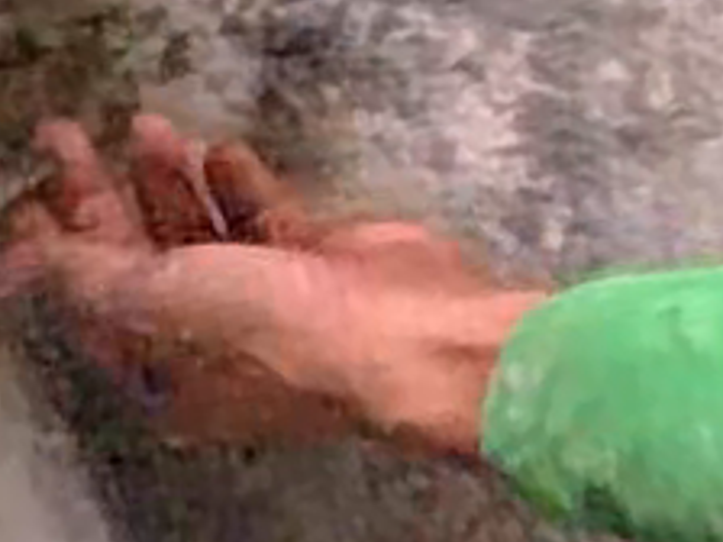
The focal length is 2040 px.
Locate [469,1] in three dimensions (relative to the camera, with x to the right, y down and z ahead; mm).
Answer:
(35, -89, 676)

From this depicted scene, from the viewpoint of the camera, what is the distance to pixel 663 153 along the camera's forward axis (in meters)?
0.66

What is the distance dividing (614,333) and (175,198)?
0.19 metres

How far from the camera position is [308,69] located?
0.67 m

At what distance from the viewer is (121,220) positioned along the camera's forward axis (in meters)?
0.62

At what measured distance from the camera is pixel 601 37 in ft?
2.19

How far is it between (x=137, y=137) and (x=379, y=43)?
0.08m

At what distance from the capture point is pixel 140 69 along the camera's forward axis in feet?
2.22

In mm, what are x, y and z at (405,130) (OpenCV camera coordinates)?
(14, -45, 664)

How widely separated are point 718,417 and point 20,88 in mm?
297

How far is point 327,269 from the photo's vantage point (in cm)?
56.3

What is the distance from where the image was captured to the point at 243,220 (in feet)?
2.11

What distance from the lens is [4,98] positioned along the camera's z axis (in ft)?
2.20

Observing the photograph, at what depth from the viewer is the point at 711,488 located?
46.1 centimetres

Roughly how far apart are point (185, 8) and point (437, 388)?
20.7cm

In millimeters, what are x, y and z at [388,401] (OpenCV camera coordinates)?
(7, 34, 537)

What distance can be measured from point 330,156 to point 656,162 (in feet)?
0.34
